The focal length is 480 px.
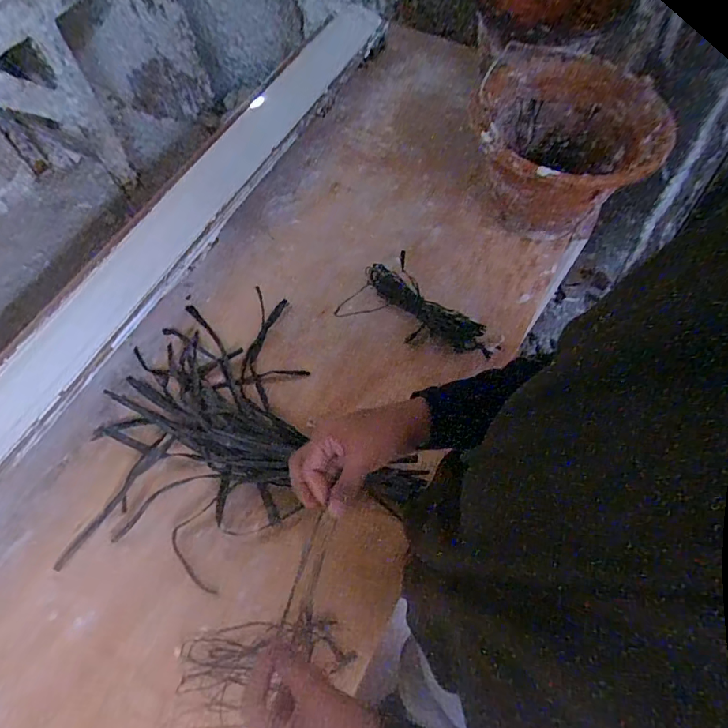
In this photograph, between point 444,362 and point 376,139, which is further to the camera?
point 376,139

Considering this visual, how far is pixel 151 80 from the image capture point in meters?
2.060

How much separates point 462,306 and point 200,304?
1.250 ft

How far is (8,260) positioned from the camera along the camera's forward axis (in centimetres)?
181.8

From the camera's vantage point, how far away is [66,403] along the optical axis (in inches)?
22.85

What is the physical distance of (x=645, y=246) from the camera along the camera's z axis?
94.1 cm

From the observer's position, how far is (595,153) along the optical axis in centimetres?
77.9

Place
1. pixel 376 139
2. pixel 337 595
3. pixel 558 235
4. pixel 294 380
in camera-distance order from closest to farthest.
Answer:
pixel 337 595 → pixel 294 380 → pixel 558 235 → pixel 376 139

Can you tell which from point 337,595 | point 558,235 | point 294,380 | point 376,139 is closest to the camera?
point 337,595

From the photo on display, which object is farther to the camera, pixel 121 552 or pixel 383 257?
pixel 383 257

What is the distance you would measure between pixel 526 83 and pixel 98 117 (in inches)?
54.67

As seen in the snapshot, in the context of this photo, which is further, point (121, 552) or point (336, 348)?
point (336, 348)

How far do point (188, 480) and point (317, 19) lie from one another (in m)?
1.430

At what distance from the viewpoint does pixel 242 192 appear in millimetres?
741

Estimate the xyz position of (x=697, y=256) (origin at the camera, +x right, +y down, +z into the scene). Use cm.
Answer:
(64.1, -20.7, 91.3)

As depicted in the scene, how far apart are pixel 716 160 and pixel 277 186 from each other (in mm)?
729

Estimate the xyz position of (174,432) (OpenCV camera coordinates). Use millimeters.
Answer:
(-237, 85, 592)

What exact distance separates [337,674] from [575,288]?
4.646 feet

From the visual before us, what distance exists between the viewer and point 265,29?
1.616 meters

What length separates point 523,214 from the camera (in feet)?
2.335

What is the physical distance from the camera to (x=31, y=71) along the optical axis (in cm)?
129.1

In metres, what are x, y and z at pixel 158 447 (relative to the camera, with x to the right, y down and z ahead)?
(-0.255, 0.103, 0.591)

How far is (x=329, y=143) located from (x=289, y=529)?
0.624m
